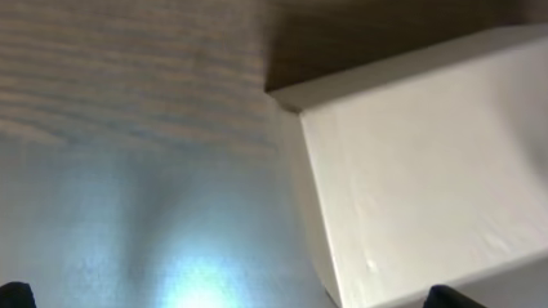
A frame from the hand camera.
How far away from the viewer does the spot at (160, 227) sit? roughly 32.8 centimeters
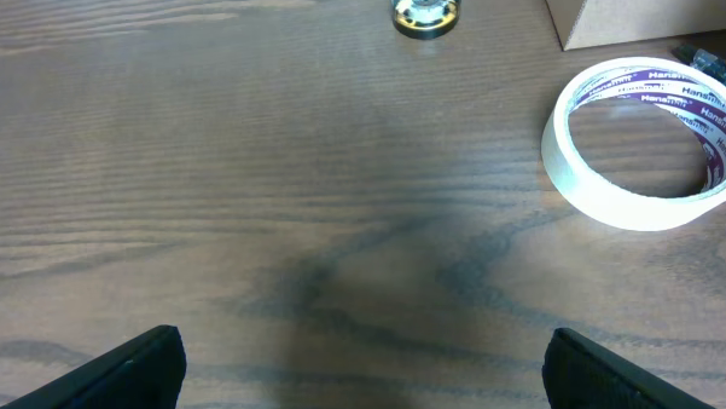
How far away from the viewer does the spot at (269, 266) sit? roughly 21.3 centimeters
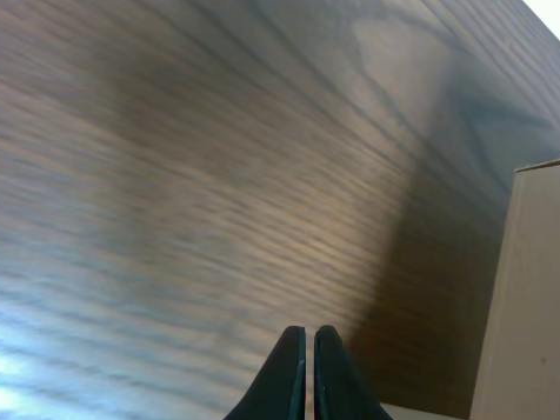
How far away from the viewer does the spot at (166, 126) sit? roughly 17.6 centimeters
